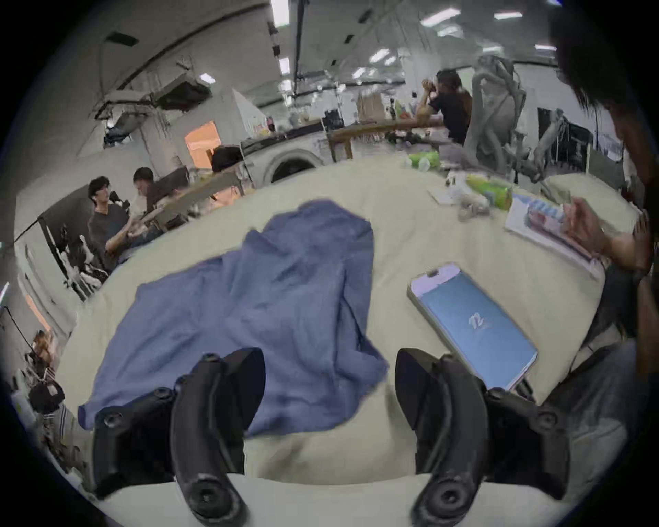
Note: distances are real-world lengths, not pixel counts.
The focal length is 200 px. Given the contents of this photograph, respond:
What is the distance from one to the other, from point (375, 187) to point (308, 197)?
0.664ft

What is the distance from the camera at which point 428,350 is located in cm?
15.3

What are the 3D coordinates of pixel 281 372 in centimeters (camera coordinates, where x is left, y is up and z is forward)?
(4.6, -10.3, 16.4)

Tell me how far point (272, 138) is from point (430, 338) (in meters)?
1.395

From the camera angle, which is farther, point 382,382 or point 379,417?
point 382,382

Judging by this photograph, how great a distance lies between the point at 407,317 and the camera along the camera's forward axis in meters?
0.187

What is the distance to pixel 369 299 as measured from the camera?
0.214m

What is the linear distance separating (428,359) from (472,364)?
97mm

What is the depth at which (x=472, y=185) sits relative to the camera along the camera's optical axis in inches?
12.80

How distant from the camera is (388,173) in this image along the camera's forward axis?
60.5cm

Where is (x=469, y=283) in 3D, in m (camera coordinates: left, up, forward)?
(-0.162, -0.023, 0.189)

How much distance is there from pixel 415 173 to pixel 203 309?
66.4cm

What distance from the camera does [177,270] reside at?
1.389 ft

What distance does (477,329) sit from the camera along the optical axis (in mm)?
148

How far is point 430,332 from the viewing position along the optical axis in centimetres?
16.7

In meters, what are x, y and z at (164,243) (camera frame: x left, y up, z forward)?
(0.836, 0.106, 0.754)

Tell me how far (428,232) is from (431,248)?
47 millimetres

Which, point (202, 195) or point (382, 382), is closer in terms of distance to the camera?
point (382, 382)

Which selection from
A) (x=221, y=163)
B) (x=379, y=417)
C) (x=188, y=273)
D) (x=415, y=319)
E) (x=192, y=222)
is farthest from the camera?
(x=221, y=163)

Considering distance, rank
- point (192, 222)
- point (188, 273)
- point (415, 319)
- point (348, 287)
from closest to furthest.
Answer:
1. point (415, 319)
2. point (348, 287)
3. point (188, 273)
4. point (192, 222)

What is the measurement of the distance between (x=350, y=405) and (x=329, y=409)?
0.018 metres

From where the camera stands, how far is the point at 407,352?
9.4cm

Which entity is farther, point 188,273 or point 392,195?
point 392,195
